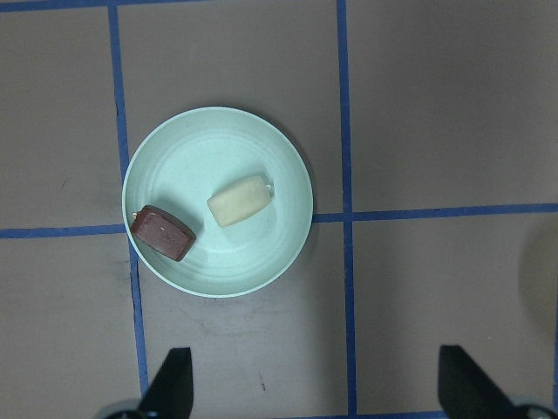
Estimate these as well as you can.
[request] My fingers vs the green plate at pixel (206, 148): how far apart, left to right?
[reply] 9.5 cm to the left
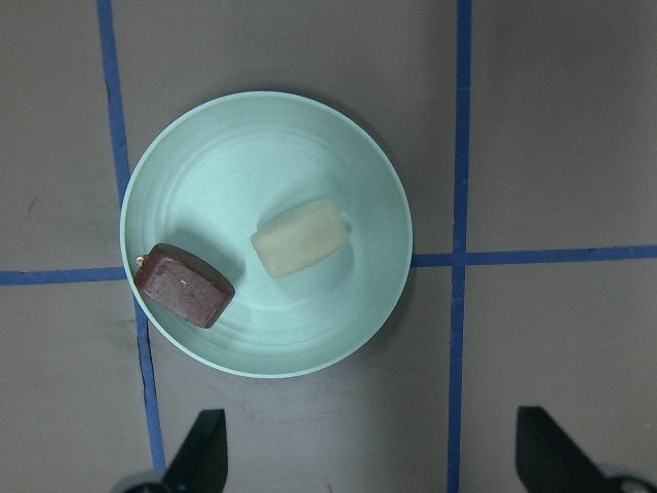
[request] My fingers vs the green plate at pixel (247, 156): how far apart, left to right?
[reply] 7.1 cm to the left
